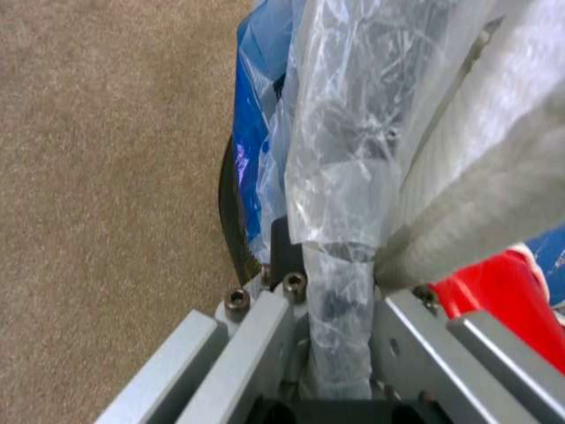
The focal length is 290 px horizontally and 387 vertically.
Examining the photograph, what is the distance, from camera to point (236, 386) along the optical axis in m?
0.06

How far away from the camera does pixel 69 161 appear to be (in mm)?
308

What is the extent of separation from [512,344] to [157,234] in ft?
1.05

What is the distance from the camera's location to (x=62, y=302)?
0.28 m

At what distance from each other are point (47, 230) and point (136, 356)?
131mm

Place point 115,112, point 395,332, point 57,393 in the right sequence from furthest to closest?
point 115,112
point 57,393
point 395,332

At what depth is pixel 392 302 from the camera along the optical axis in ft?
0.28

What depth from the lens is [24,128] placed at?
0.30m

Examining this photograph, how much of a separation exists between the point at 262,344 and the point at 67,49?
399 millimetres

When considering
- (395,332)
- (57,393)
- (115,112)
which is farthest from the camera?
(115,112)

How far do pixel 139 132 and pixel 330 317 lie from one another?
1.086ft

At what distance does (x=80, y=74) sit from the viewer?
334 mm

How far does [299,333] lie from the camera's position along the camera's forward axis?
9.7 centimetres

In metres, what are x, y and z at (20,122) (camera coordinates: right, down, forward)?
(-0.277, -0.073, 0.299)

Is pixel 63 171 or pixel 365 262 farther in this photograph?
pixel 63 171

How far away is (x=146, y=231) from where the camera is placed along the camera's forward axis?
32.1 centimetres

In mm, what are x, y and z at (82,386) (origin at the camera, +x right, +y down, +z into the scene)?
(-189, 122, 267)

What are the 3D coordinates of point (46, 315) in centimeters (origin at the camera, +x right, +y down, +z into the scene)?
(-22.4, 7.3, 26.9)

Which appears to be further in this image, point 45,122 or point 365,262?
point 45,122

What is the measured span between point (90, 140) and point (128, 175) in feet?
0.16

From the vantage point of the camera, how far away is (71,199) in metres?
0.30

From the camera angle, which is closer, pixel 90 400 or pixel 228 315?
pixel 228 315
